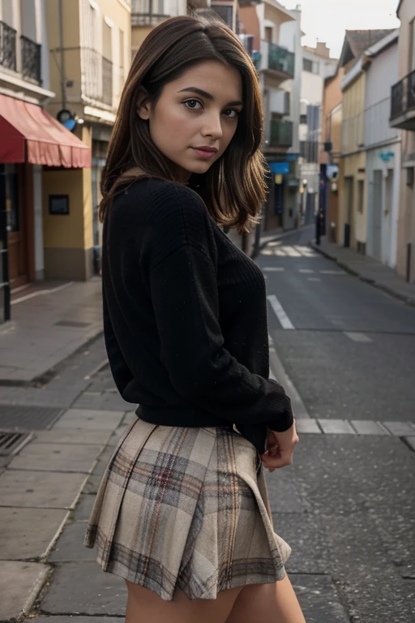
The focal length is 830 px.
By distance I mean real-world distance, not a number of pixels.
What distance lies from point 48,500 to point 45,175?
48.3 ft

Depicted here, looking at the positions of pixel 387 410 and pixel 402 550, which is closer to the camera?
pixel 402 550

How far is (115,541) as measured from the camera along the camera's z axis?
1.69m

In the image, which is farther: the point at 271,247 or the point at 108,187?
the point at 271,247

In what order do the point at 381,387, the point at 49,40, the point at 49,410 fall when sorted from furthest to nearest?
the point at 49,40
the point at 381,387
the point at 49,410

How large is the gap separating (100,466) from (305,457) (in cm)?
142

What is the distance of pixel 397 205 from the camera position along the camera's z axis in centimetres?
2639

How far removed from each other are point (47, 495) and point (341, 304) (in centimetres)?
1220

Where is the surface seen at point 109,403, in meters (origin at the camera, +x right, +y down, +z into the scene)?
(-0.82, 0.78, 6.99)

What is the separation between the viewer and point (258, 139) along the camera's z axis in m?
1.88

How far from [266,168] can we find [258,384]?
78 centimetres

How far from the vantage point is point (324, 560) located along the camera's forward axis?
3.80 m

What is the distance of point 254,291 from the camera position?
1.64 meters

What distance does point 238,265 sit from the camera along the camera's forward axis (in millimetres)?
1634

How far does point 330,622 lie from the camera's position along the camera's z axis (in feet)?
10.4

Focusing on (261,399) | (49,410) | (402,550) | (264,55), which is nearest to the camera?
(261,399)

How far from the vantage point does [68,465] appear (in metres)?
5.07

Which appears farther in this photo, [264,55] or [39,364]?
[264,55]

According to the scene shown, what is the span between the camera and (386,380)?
8508mm

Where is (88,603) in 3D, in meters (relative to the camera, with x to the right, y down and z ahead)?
(-0.46, 1.14, 3.23)

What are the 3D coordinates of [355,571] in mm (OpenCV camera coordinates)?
(660, 1160, 3697)

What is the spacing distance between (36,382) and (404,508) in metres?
4.29

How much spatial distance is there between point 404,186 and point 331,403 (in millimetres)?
18412
